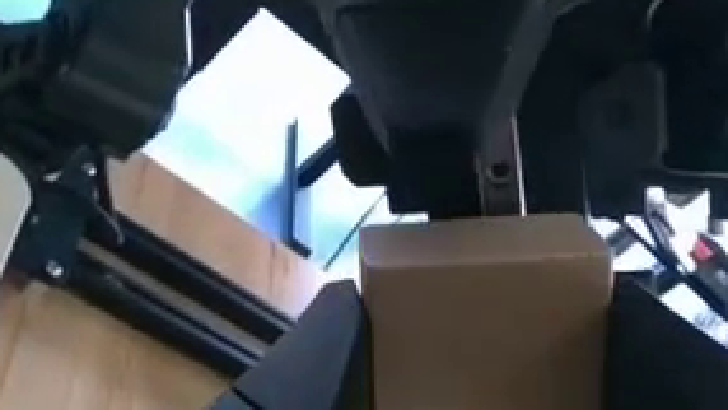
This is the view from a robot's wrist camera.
Q: Which of these two is further from the camera: the spot at pixel (8,67), the spot at pixel (230,123)?
A: The spot at pixel (230,123), I'd say.
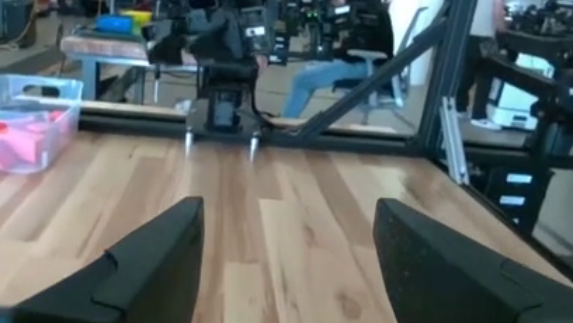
Q: Which of these two is further from the camera: the spot at pixel (392,62), the spot at pixel (416,114)?
A: The spot at pixel (416,114), I'd say.
